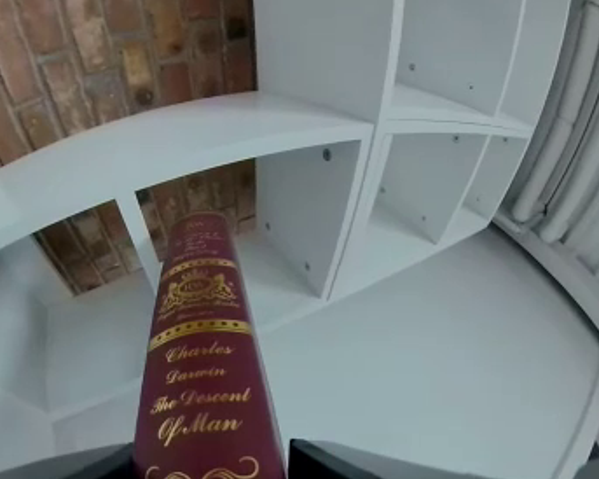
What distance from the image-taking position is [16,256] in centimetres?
32.0

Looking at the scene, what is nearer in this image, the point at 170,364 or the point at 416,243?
the point at 170,364

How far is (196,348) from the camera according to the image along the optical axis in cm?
8.1

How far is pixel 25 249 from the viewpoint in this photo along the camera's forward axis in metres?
0.34

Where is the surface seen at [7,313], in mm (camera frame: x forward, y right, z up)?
(244, -452, -84)

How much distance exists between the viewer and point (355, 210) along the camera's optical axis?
35.4cm

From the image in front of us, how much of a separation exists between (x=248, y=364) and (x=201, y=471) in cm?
4.0

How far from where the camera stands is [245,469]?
5.2cm

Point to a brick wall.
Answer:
(75,14)

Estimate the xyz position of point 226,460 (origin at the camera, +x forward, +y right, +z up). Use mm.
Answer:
(52, -17, -58)

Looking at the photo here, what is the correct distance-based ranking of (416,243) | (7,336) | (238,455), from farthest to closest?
(416,243), (7,336), (238,455)

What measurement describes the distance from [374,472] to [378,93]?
1.043ft

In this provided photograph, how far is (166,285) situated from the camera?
104mm

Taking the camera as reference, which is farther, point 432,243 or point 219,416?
point 432,243

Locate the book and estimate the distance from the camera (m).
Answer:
(210,418), 0.061 m

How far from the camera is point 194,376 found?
72mm

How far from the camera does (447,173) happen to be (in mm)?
519

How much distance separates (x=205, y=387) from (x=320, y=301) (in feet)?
1.30

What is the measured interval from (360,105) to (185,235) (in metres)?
0.27
